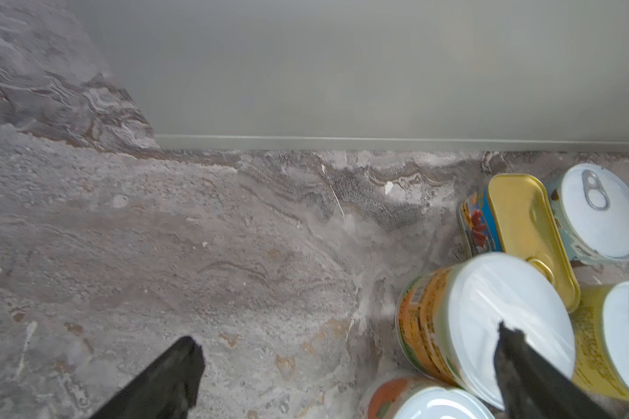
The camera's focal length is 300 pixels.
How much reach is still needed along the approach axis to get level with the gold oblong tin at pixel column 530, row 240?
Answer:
About 5 inches
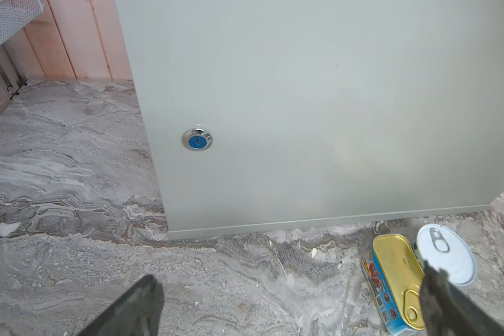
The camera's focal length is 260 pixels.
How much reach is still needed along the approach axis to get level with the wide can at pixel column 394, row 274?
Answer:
About 6 inches
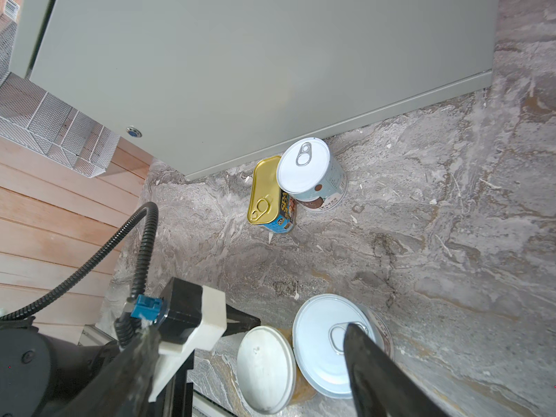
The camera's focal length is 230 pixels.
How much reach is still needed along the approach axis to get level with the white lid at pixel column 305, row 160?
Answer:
About 9 inches
